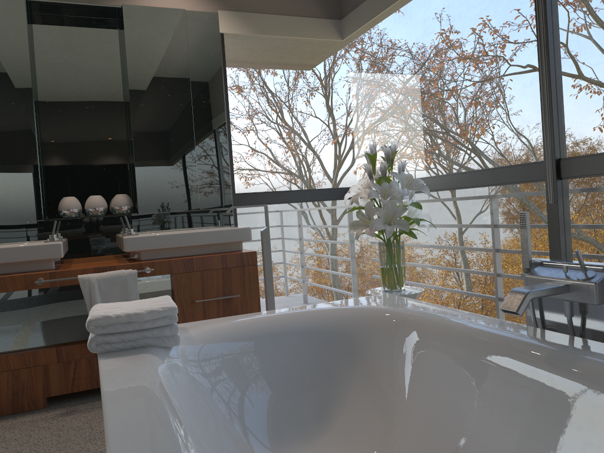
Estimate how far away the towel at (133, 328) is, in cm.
192.6
